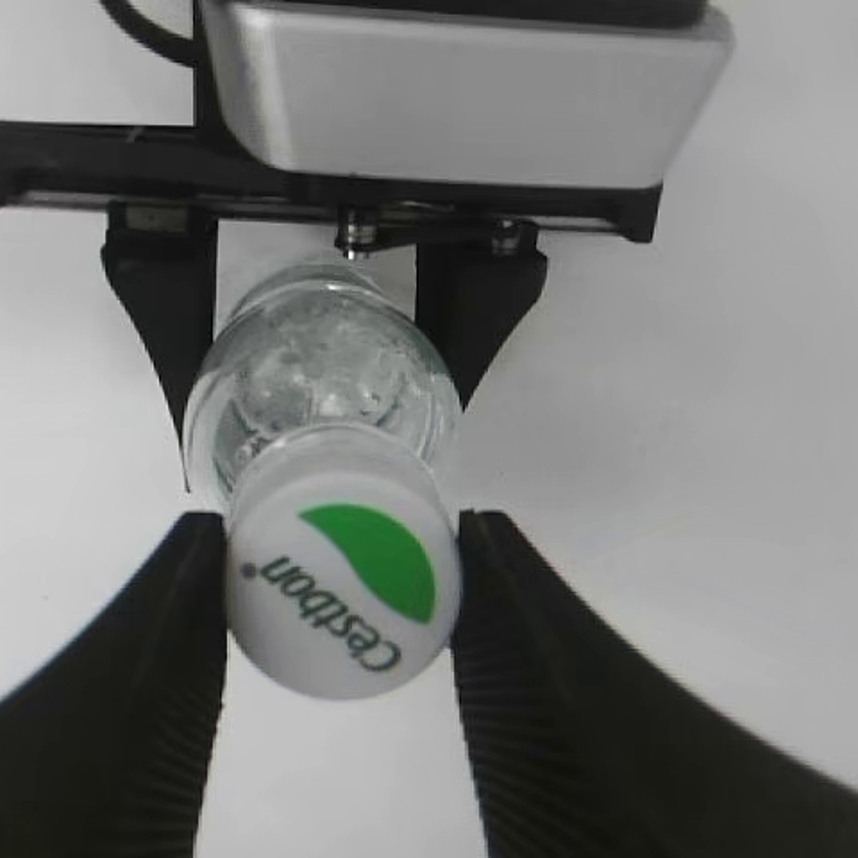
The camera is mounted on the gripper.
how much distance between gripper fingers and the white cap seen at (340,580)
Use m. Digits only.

0.013

